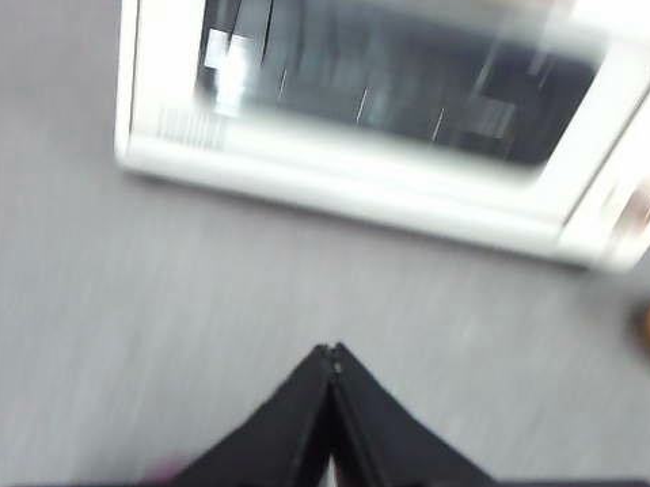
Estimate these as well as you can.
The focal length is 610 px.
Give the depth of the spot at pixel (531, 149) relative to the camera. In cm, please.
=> 38.6 cm
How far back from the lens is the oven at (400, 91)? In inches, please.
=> 14.3 in
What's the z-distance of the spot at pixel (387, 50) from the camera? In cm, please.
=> 34.7 cm
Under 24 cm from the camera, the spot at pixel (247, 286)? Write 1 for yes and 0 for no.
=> 0
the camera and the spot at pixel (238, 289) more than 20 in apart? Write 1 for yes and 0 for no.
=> 0
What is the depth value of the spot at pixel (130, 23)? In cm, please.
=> 33.3 cm
